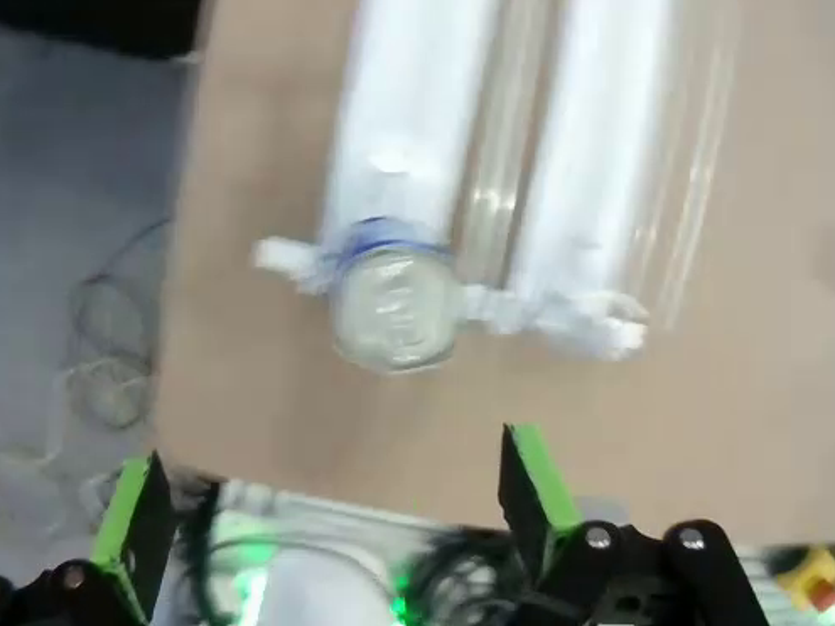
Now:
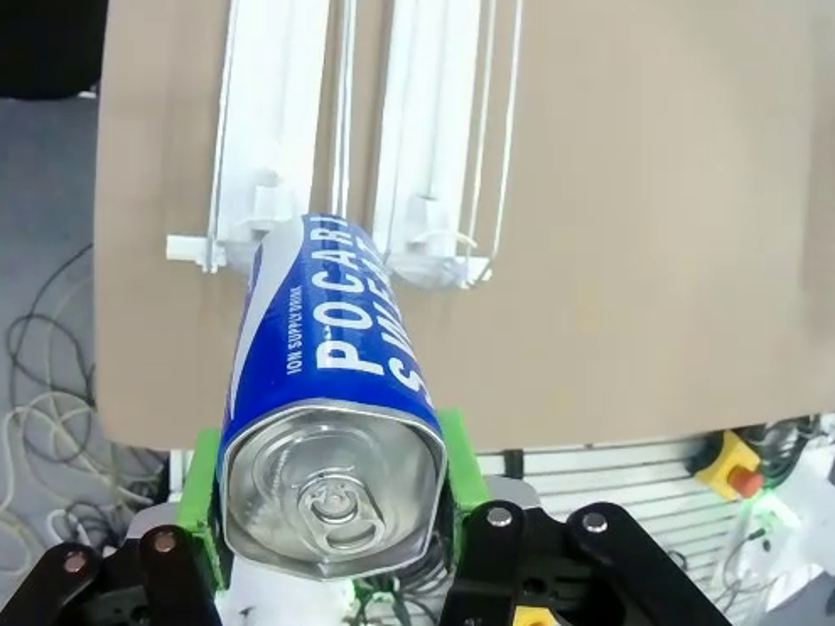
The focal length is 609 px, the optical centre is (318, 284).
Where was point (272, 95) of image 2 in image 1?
[416, 88]
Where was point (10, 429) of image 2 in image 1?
[63, 389]
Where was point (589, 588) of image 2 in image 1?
on the gripper
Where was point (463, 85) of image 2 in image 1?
[643, 113]
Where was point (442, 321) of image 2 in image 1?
[569, 390]
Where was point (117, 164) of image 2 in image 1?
[213, 144]
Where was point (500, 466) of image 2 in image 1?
hidden
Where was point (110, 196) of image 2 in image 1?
[199, 181]
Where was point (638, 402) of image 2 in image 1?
[750, 504]
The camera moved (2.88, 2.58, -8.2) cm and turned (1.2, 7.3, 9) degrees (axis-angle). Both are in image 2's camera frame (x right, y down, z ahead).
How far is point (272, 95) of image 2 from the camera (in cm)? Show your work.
In image 1: (416, 88)
Lens distortion: too large to triangulate
Depth ≈ 42.5 cm
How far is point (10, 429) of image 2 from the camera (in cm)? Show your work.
In image 1: (63, 389)
Lens distortion: too large to triangulate
Depth ≈ 140.7 cm
